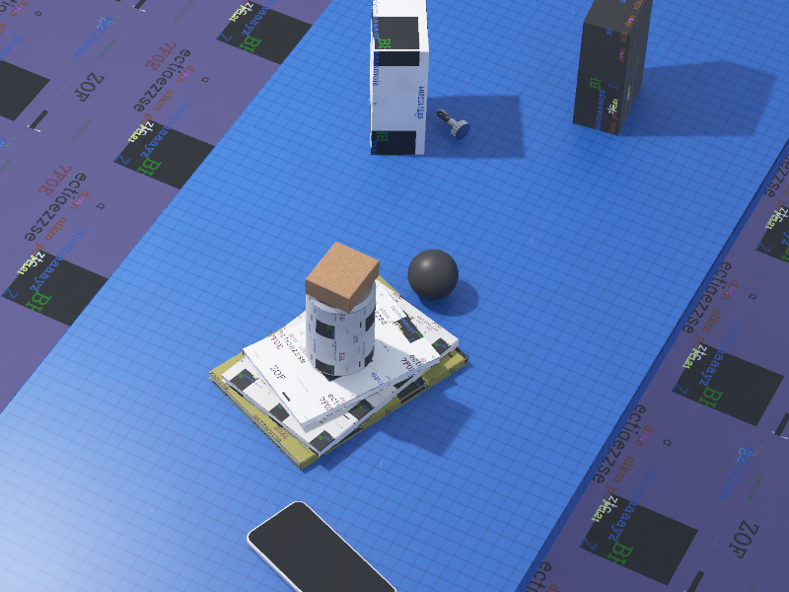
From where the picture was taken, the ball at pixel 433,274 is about 2.94 m away.
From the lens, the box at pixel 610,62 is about 3.07 m away.
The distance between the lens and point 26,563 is 2.73 m.
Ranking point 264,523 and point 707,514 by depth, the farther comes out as point 707,514.
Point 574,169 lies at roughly 3.12 m from the camera.
